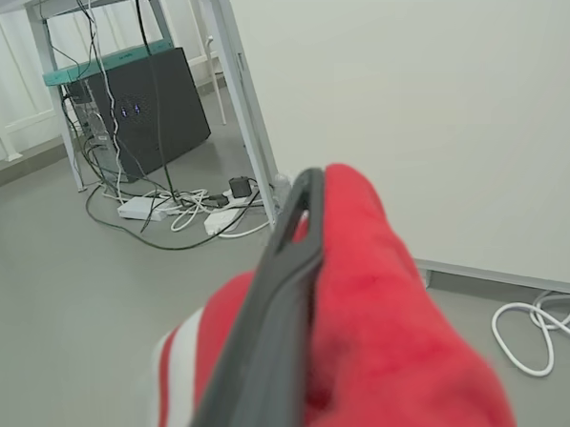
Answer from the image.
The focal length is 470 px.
> what depth is pixel (2,23) at
[A] 130.7 centimeters [B] 256.4 centimeters
[B]
> Estimate the true distance between pixel (194,274) and pixel (468,130).
[A] 129.7 centimeters [B] 47.7 centimeters [C] 213.8 centimeters [D] 78.6 centimeters
[D]
> Work out how far pixel (544,321) is from pixel (534,302).
[A] 9.0 centimeters [B] 5.1 centimeters
[B]
> Pixel (468,130) and pixel (176,162): which of them is farther from the lens?
[A] pixel (176,162) [B] pixel (468,130)
[A]
> How far is pixel (194,274) from where the picture was taken?
[A] 216.9 centimeters [B] 122.2 centimeters [C] 38.8 centimeters [D] 68.9 centimeters
[B]
> How far into the scene is pixel (544,321), counting from the camera?
[A] 17.9 centimeters [B] 37.0 centimeters [C] 158.1 centimeters [D] 76.5 centimeters
[D]
> what is distance of pixel (477,335) to the camera
[A] 131.5 centimeters [B] 79.1 centimeters
[B]
> Determine the distance from pixel (2,23) to pixel (477,335).
[A] 149.9 centimeters [B] 286.8 centimeters [C] 548.8 centimeters
[B]
